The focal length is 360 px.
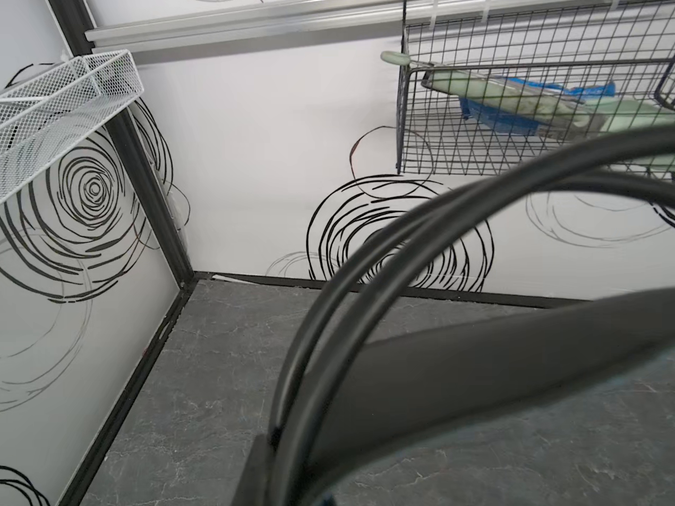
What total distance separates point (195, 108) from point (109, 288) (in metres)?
0.307

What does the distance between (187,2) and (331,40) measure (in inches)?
7.69

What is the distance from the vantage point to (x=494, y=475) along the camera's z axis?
1.472 ft

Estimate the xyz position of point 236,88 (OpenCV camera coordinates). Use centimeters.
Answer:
(-15.2, -22.7, 50.5)

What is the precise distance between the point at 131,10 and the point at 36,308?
0.397m

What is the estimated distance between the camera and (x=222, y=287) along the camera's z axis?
671 mm

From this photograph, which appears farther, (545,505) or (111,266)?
(111,266)

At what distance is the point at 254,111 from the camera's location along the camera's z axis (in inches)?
20.71

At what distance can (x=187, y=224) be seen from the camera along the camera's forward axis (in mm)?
681

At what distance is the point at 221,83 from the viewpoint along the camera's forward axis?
1.649ft

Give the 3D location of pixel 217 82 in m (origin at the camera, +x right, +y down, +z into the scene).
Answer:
(-0.180, -0.237, 0.502)

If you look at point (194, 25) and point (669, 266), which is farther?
point (669, 266)

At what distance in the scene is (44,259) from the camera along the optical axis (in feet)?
1.374

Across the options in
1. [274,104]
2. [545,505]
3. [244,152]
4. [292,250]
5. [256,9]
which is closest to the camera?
[256,9]

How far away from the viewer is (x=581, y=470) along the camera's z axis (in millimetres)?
455

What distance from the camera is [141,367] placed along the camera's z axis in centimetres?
57.5

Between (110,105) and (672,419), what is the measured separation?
2.535 feet

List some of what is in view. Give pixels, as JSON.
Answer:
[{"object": "thin wire arch", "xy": [413, 230]}]
